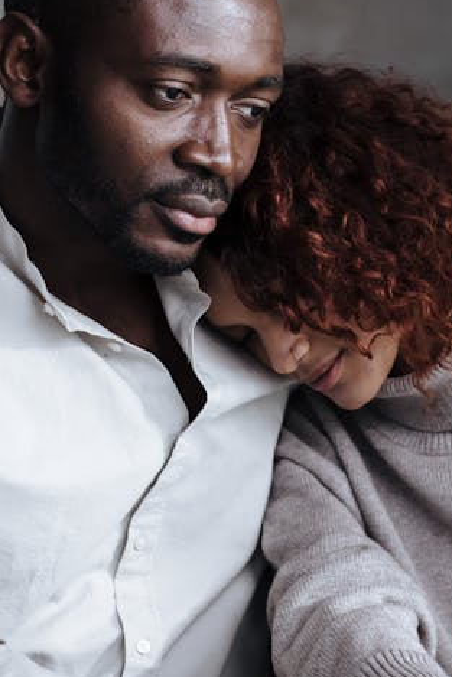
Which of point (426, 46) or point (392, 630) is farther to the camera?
point (426, 46)

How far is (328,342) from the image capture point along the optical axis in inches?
57.4

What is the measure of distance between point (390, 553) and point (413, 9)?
251cm

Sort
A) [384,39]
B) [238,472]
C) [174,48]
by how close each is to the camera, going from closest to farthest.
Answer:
1. [174,48]
2. [238,472]
3. [384,39]

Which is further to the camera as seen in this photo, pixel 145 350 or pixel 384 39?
pixel 384 39

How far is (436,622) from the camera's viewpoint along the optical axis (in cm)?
154

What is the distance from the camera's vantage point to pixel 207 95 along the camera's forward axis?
4.18 ft

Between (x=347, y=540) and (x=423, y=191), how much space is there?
0.27 metres

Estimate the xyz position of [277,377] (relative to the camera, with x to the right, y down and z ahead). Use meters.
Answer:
(0.04, 0.03, 1.51)

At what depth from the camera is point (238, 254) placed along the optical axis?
4.60 feet

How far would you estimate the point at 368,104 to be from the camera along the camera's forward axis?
1.44m

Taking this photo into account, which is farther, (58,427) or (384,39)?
(384,39)

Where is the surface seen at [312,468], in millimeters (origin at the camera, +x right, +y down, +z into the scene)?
(70, 104, 1543)

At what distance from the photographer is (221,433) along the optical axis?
147 cm

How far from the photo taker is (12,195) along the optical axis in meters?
1.39

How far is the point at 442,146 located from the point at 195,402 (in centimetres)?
27

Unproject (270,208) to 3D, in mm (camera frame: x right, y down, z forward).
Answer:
(32, -93, 1378)

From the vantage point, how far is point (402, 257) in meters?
1.39

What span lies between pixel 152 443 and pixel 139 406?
0.10ft

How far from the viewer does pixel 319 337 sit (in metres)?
1.45

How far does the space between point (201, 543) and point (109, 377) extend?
153 mm

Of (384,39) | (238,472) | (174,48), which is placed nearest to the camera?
(174,48)

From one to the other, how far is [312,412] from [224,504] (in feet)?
0.54
